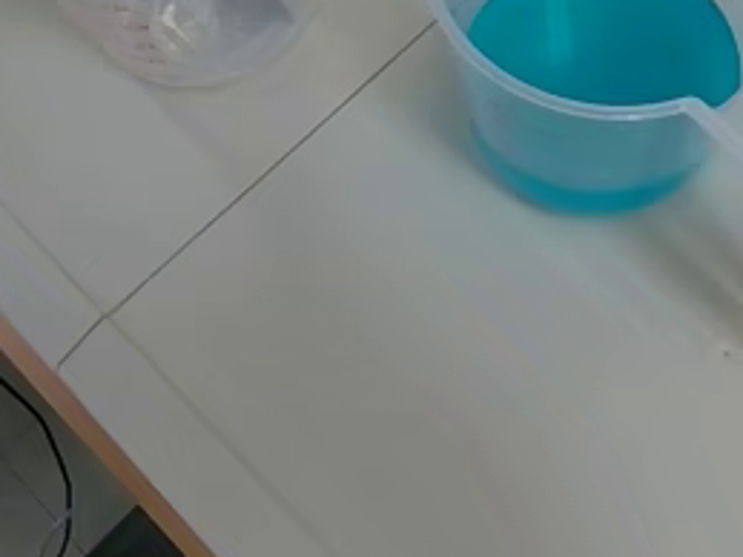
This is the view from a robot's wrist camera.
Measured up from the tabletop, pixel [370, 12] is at 0.000 meters.
